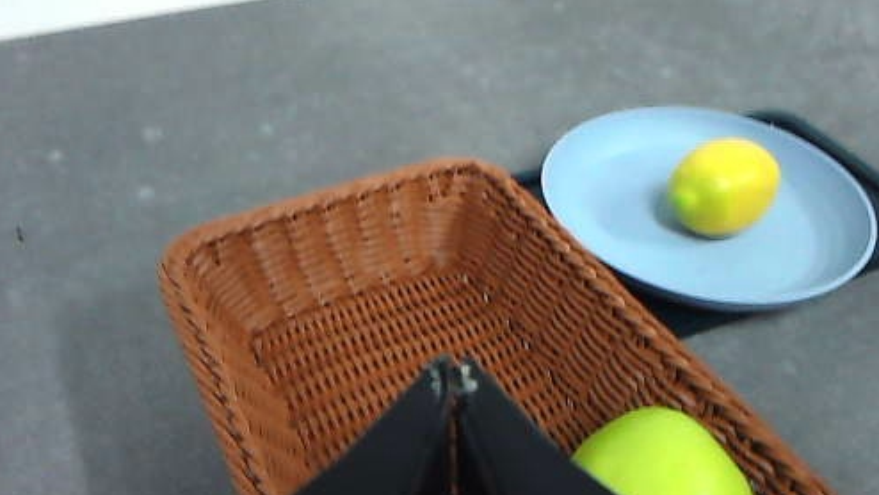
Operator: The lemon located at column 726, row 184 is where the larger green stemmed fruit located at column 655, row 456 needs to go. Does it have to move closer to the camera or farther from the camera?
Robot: farther
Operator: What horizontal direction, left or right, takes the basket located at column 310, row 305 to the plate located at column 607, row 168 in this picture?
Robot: right
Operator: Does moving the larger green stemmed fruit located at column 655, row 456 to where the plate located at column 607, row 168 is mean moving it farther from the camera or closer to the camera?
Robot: farther
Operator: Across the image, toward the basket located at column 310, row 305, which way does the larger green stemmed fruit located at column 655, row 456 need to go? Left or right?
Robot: left
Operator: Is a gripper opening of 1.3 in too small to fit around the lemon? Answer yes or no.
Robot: Yes
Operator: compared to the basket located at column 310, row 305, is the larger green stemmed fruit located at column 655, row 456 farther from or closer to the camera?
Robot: closer
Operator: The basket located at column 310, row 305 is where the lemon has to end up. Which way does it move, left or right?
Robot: left
